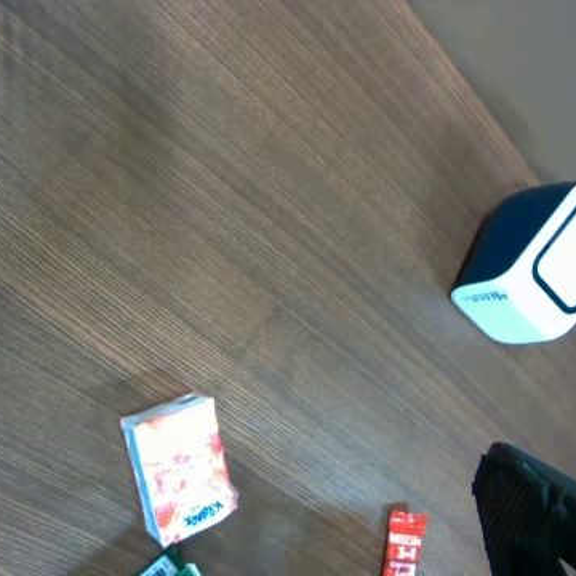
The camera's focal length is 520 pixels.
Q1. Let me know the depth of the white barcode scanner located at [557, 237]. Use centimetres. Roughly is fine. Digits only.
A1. 39

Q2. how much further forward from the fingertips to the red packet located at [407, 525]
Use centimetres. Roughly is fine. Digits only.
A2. 21

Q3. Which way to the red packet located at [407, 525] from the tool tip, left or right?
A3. right

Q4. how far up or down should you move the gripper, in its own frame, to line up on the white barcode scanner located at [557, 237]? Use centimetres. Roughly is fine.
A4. down by 6

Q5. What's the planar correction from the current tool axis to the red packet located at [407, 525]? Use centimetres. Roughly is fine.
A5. right by 15 and down by 28

